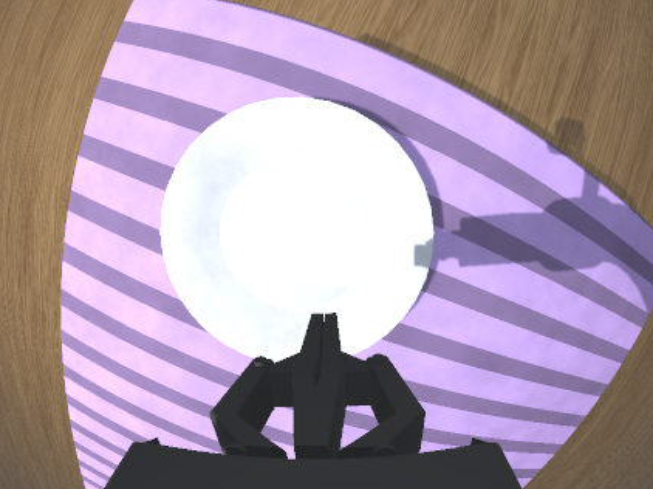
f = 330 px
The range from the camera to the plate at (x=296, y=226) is 26.8 centimetres.
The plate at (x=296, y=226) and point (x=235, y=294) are 8.0 centimetres apart.
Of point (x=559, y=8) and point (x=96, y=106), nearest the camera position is point (x=96, y=106).
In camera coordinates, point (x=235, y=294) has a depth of 28.0 centimetres.
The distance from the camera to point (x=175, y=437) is 33.9 centimetres.
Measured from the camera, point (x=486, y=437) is 33.4 centimetres away.
